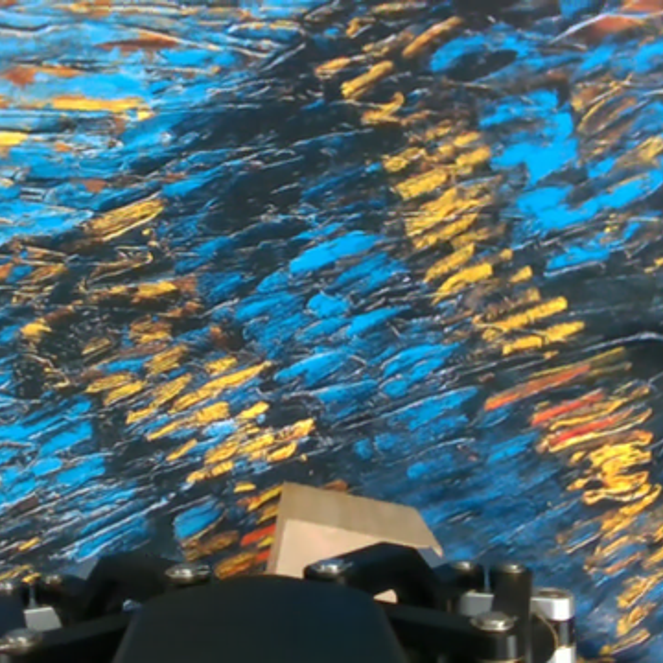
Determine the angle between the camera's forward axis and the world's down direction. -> Approx. 5 deg
